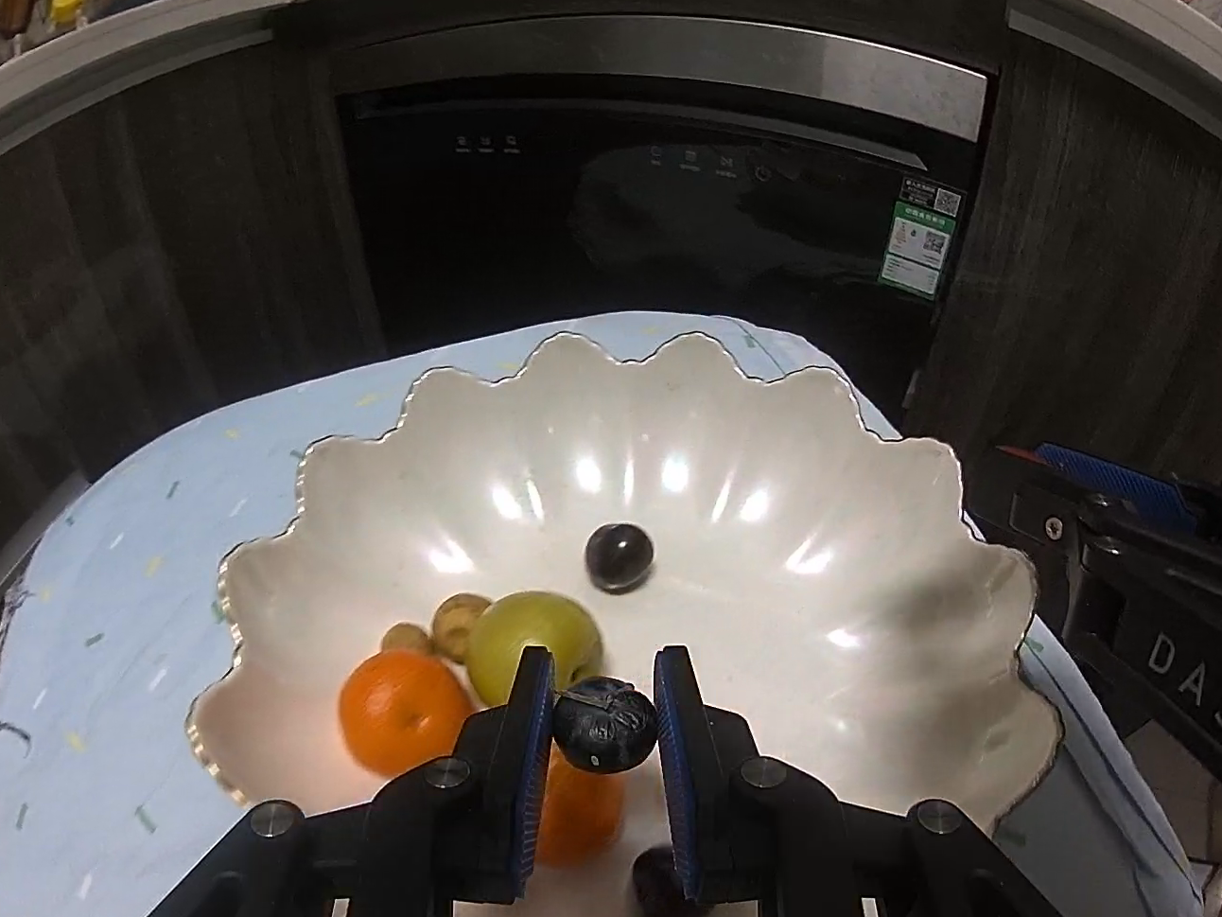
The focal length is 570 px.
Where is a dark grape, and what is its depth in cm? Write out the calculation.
Location: (618, 556)
Opposite edges: (619, 523), (619, 594)
Span in the image = 594 - 523 = 71 px
Real span ≈ 3.0 cm
Depth = focal length * real span / span in the image = 570 * 3.0 / 71 = 24.1 cm
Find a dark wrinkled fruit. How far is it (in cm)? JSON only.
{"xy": [606, 725], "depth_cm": 10.9}
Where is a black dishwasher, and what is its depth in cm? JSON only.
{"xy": [658, 185], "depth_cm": 39.0}
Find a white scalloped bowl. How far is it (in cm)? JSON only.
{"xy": [800, 441], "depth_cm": 23.9}
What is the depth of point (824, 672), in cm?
20.8
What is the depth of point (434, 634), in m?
0.208
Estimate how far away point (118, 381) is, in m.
0.399
